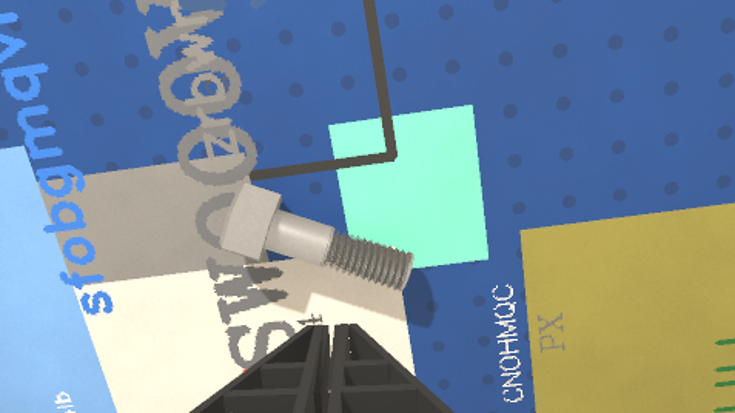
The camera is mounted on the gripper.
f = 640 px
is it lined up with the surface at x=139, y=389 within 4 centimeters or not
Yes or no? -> No.
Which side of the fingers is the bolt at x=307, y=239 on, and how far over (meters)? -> Approximately 0.010 meters to the left.
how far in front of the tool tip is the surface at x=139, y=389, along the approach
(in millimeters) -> The surface at x=139, y=389 is 73 millimeters ahead.
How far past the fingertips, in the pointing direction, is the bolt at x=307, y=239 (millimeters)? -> Around 54 millimeters forward.
